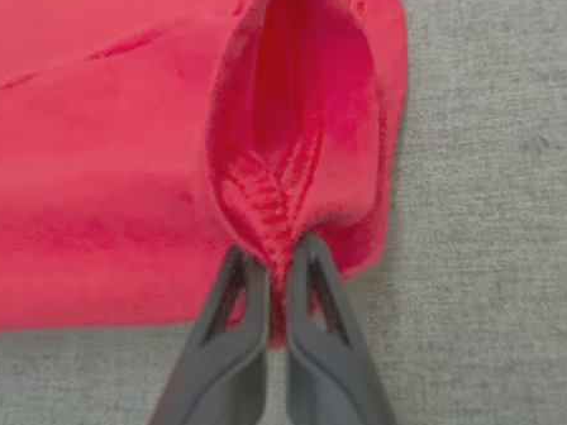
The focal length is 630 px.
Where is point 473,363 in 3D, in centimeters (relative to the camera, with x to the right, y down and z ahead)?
(4.0, 3.2, 13.5)

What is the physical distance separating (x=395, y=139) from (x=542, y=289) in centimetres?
5.0

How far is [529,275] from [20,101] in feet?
0.475

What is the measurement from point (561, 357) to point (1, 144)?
153 mm

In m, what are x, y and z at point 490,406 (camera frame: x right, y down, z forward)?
(0.042, 0.040, 0.131)

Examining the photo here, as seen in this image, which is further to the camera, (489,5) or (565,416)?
(489,5)

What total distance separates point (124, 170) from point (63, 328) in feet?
0.140

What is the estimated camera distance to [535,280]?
0.456ft

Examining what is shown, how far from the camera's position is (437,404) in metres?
0.133

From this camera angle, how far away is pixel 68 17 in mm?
210

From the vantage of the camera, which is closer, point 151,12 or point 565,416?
point 565,416

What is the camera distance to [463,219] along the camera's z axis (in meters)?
0.148

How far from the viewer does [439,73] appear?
0.167 m

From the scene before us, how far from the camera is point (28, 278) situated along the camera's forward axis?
0.158 metres

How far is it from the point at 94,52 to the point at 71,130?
2.8cm

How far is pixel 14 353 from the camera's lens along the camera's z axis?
0.161 metres

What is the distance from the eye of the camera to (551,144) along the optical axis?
0.152 metres

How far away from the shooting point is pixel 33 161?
17.1 cm

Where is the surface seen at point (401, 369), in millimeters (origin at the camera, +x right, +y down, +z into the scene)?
(25, 34, 138)
